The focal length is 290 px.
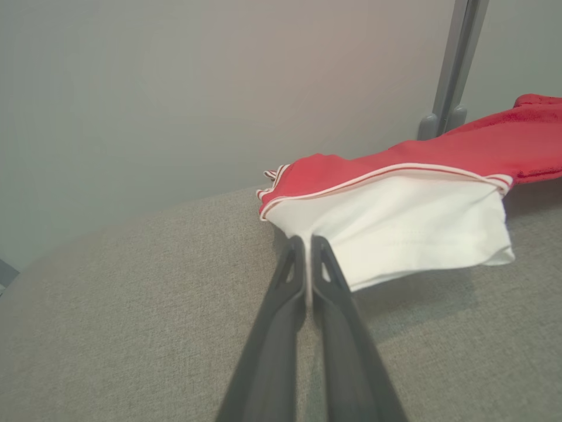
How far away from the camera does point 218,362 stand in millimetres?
179

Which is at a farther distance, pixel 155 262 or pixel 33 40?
pixel 33 40

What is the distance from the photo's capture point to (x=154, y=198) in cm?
55.4

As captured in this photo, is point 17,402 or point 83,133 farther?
point 83,133

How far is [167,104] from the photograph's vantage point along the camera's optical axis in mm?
458

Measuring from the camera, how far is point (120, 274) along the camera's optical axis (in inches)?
9.94

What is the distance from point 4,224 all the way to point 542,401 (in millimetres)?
726

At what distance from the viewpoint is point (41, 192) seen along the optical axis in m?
0.498

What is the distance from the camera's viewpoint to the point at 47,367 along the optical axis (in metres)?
0.202

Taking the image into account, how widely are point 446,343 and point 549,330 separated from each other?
2.48 inches

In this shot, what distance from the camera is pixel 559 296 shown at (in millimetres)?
158

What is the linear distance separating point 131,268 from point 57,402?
0.338 ft

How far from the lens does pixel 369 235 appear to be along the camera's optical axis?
13.5 centimetres

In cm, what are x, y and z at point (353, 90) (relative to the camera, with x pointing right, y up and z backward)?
(12.3, 20.5, -48.6)

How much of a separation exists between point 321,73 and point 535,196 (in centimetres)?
35.2

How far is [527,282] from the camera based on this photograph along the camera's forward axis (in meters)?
0.169

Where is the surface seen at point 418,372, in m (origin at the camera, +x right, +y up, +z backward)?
(0.077, -0.091, -0.149)

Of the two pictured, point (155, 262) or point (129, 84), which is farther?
point (129, 84)

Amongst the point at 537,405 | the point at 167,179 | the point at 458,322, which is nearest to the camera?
the point at 537,405

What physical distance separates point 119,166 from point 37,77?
153mm

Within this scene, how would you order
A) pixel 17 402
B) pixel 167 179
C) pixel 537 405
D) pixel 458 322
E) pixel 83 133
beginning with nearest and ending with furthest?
pixel 537 405, pixel 458 322, pixel 17 402, pixel 83 133, pixel 167 179

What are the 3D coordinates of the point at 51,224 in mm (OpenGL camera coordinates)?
(-405, -24, -540)

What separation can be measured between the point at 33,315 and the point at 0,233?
0.411 m
